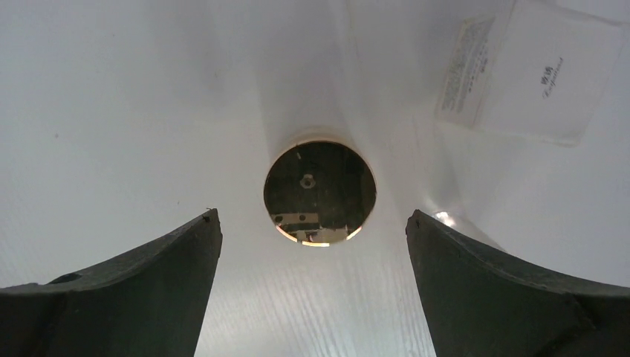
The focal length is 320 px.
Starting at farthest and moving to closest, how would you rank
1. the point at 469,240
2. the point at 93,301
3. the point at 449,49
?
the point at 449,49 > the point at 469,240 > the point at 93,301

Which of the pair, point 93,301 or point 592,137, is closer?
point 93,301

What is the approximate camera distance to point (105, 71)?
0.18 metres

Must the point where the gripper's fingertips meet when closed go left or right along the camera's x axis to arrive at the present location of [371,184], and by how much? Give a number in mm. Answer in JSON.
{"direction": "right", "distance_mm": 28}

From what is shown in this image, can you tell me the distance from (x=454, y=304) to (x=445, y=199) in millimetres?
119

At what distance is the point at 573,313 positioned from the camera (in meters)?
0.05

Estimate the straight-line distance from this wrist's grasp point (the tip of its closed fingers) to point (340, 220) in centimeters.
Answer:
1.6

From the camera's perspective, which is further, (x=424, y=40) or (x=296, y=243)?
(x=296, y=243)

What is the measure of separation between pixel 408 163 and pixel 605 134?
0.13 meters

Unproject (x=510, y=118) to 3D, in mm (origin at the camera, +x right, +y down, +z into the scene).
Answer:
(89, -28, 148)

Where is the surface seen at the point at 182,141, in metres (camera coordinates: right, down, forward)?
(-0.080, -0.022, 0.190)

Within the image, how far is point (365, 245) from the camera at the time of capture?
0.21m

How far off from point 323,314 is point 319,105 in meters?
0.15

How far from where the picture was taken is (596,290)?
0.200 feet

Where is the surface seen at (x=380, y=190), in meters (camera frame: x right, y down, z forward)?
(0.039, 0.007, 0.204)

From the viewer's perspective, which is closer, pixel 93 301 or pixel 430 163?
pixel 93 301

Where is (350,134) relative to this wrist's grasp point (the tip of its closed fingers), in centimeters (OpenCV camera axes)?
(2.1, -4.3, 4.3)

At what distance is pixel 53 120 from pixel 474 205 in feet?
0.86

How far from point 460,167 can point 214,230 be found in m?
0.15

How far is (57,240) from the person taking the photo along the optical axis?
8.04 inches

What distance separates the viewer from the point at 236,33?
0.17 metres

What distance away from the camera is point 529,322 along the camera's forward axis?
6.5 cm

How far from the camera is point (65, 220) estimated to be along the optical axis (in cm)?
20.1

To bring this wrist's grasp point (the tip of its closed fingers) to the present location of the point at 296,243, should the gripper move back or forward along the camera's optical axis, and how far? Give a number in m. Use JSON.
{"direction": "forward", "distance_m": 0.062}

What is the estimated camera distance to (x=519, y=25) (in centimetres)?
13.5

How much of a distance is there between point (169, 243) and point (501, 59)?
0.500 feet

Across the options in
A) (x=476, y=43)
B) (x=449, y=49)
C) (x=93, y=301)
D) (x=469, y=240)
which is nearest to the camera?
(x=93, y=301)
